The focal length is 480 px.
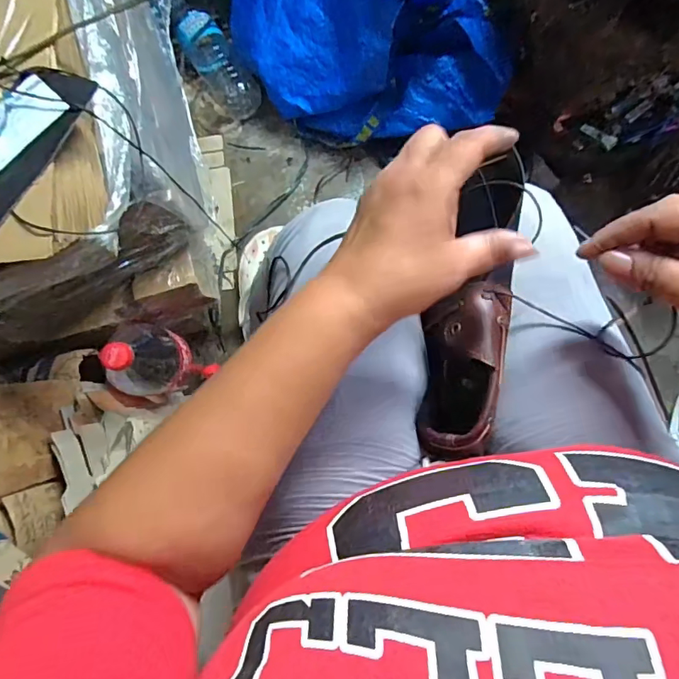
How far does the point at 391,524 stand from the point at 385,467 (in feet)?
0.32

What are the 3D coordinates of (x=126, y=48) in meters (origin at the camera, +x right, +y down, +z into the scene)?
(-0.210, -0.287, 0.472)

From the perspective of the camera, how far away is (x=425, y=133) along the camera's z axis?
11.34 inches

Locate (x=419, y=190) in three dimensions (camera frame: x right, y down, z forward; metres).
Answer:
(0.044, -0.082, 0.264)

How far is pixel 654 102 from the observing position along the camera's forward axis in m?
0.72

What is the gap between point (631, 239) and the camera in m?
0.28

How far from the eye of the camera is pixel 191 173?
1.991 ft

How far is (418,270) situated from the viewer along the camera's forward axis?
26.3 centimetres

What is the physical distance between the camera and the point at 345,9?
2.205 feet

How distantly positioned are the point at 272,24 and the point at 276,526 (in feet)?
2.47

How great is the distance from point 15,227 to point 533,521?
0.41 metres

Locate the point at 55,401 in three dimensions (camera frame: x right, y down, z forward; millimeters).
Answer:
(-330, 72, 553)

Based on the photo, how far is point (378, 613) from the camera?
160 millimetres

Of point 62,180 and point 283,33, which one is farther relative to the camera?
point 283,33

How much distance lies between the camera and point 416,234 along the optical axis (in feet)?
0.86

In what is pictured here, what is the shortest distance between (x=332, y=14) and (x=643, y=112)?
48.9cm

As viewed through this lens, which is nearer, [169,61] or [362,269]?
[362,269]

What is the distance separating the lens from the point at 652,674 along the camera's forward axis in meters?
0.14

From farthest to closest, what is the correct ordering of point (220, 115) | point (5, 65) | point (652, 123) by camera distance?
point (220, 115) → point (652, 123) → point (5, 65)

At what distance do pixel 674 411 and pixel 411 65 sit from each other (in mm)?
667

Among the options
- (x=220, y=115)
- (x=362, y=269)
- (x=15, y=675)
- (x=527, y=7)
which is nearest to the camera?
(x=15, y=675)

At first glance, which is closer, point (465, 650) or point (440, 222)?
point (465, 650)

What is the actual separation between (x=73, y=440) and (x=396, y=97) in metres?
0.66
